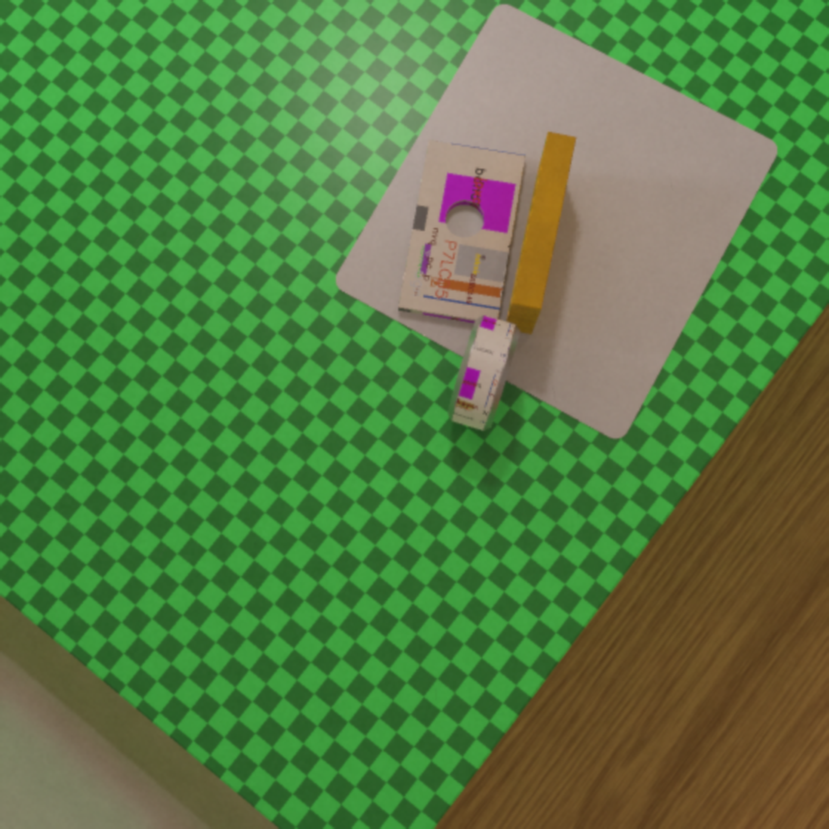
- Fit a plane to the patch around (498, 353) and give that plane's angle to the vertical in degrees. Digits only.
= 78
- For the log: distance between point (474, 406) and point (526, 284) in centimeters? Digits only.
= 9.8
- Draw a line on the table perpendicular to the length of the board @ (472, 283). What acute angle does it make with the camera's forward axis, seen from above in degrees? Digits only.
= 80
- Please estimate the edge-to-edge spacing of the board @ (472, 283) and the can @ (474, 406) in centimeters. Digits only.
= 1.4
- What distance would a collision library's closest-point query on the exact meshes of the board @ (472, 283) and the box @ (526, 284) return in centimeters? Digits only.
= 0.7
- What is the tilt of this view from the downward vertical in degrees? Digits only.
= 9
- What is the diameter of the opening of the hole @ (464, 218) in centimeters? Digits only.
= 3.2
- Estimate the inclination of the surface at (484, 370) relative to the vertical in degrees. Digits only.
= 81
